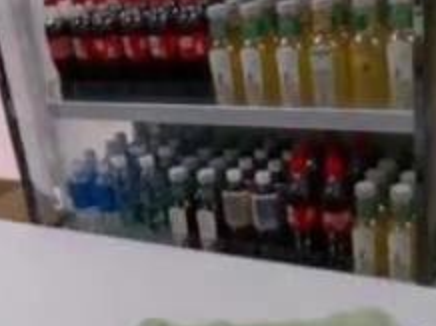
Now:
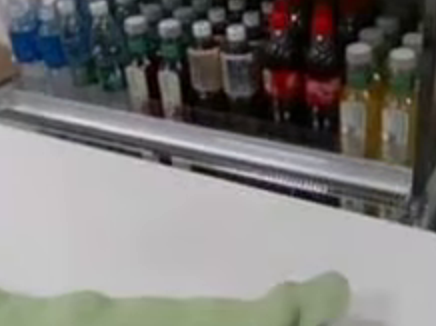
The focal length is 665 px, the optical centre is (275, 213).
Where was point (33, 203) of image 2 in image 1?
[170, 281]
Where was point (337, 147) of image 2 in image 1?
[351, 267]
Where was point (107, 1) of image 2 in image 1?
[152, 155]
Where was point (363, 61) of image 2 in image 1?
[369, 195]
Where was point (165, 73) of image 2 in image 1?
[202, 212]
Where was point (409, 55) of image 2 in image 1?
[405, 188]
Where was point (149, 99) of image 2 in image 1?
[188, 234]
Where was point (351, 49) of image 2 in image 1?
[358, 186]
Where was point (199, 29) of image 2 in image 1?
[231, 175]
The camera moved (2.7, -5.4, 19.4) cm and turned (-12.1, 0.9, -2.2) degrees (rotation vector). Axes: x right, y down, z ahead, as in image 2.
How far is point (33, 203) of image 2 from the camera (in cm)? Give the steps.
In image 1: (170, 281)
Lens distortion: small
Without the rotation = (170, 281) rotated by (12.1, -0.9, 2.2) degrees = (159, 136)
Parallax in x = 159 − 33 = 126 px
Pixels from centre = 159 − 275 = -116 px
Depth = (focal length × move right − pixels from centre × move ahead) ÷ parallax = (665 × 2.7 − (-116) × 19.4) ÷ 126 = (1795.5 − (-2250.4)) ÷ 126 = 4045.9 ÷ 126 = 32.1 cm
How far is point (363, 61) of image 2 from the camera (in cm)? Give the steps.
In image 1: (369, 195)
Lens distortion: small
Without the rotation = (369, 195) rotated by (12.1, -0.9, 2.2) degrees = (364, 55)
Parallax in y = 55 − 61 = -6 px, too small to triangulate
Estimated depth ≈ 102.5 cm
